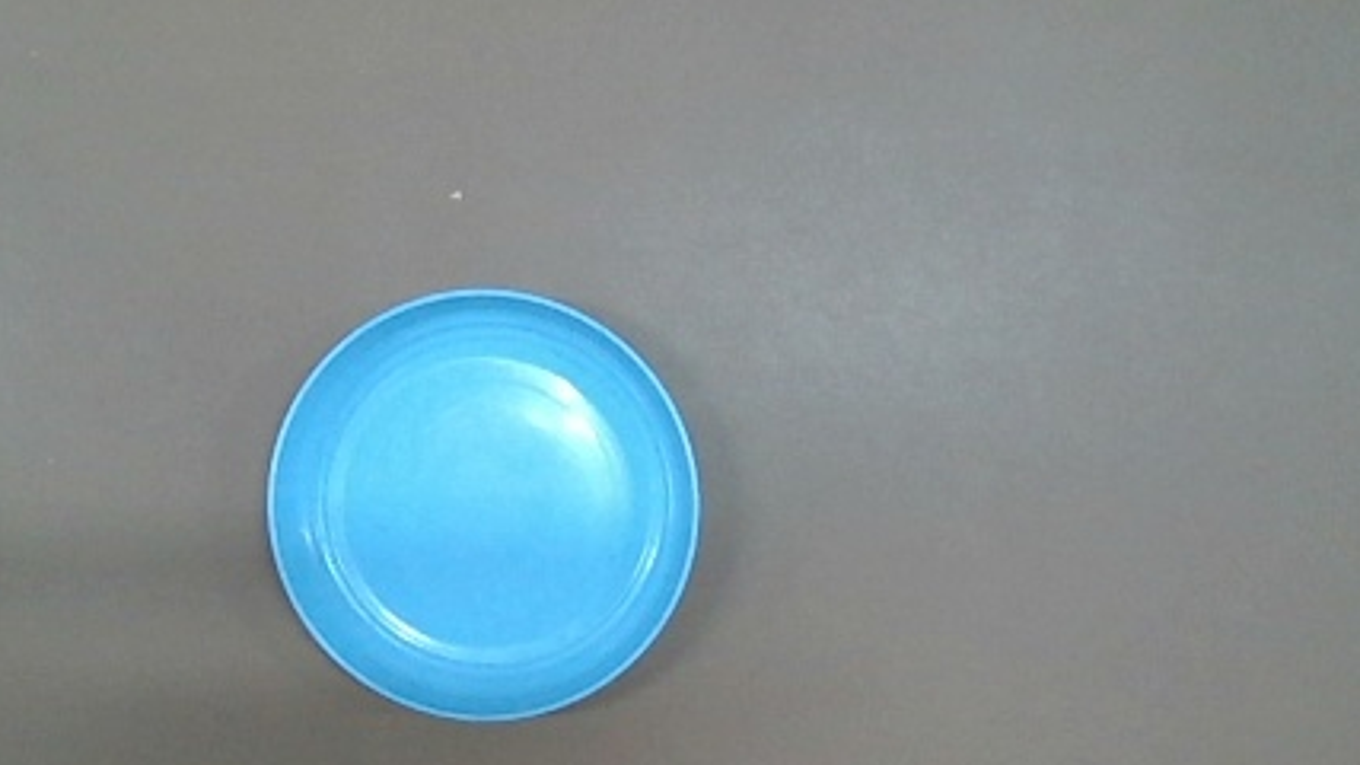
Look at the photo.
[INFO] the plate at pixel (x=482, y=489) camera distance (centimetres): 57.5
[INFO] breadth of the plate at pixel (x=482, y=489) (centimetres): 19.7
